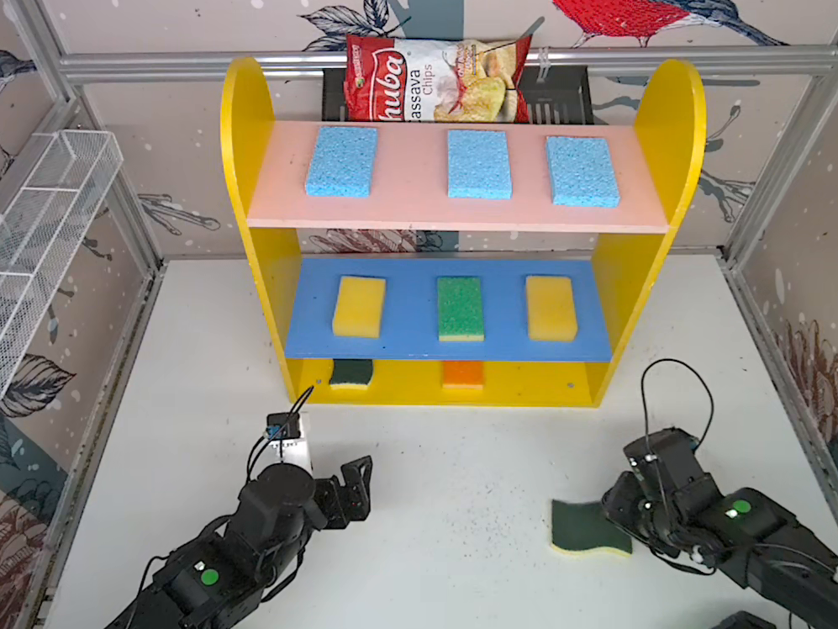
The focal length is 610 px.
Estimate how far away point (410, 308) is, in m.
0.948
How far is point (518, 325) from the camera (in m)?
0.937
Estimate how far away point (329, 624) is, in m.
0.812
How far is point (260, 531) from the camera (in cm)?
57.7
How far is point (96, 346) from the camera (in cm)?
114.8
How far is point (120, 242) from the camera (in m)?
1.184
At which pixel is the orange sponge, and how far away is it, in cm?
(457, 374), 102.5 cm
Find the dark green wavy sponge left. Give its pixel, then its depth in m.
(345, 370), 1.027 m
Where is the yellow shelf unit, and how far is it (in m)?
(413, 264), 1.271 m
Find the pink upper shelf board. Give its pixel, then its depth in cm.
(410, 191), 74.0 cm
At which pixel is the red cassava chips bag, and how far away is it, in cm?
(387, 79), 88.1 cm
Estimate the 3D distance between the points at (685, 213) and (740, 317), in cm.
56.2
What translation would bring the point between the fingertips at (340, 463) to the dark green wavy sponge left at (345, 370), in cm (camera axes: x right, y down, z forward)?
-1.8, -10.1, 21.9
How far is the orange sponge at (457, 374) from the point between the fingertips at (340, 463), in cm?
29.3
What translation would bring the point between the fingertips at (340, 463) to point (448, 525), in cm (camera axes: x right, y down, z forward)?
14.7, 10.9, 7.6
